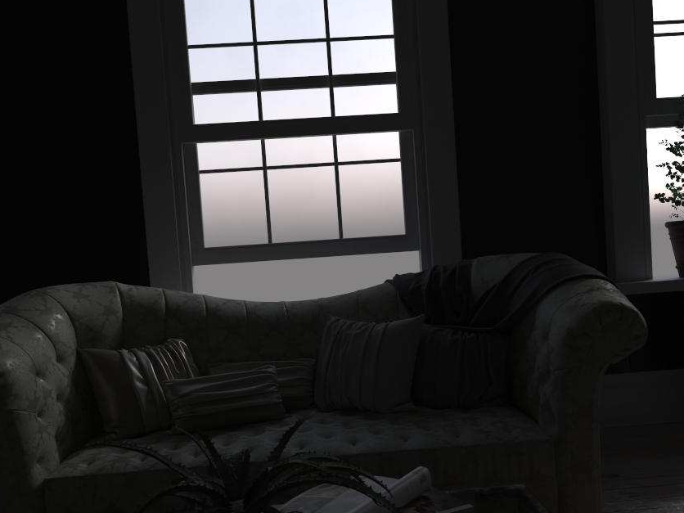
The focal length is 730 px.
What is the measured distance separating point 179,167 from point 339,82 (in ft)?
3.48

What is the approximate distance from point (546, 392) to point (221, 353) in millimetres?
1627

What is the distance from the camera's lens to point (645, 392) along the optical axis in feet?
14.7

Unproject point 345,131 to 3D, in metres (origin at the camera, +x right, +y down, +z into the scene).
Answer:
(0.02, -0.74, 4.32)

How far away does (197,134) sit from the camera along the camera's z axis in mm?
4283

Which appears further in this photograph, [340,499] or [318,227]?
[318,227]

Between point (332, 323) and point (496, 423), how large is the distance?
100cm

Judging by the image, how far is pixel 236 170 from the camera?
437cm

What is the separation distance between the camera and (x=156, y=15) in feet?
13.9

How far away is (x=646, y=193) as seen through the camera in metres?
4.38

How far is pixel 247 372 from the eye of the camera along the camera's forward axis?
3375 mm

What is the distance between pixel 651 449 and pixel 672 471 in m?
0.39

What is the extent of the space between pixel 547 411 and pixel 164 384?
1678mm

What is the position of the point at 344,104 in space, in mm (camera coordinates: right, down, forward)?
(13, -899, 4342)

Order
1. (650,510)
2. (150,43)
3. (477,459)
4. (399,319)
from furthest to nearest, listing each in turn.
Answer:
(150,43) > (399,319) > (650,510) > (477,459)

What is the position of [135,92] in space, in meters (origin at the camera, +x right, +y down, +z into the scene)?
(-1.18, -0.94, 4.24)

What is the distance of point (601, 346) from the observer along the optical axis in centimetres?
278

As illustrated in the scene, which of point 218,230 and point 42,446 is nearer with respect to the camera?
point 42,446

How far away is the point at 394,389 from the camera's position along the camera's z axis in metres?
3.31

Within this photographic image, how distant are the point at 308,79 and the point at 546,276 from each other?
1920mm

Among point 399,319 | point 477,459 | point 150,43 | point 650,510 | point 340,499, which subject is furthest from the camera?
point 150,43

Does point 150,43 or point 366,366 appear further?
point 150,43

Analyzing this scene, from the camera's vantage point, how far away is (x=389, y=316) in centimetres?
373
